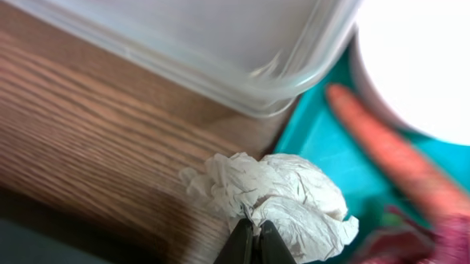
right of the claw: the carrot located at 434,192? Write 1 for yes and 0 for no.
1

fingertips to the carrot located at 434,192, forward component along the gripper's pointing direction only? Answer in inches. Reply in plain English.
The axial distance from the jaws to the carrot located at 434,192 is 2.0 inches.

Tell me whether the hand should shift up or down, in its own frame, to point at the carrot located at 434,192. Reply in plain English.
In the gripper's frame, pointing straight at the carrot located at 434,192 requires the gripper to move down.

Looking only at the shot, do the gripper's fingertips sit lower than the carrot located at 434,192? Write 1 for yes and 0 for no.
1.

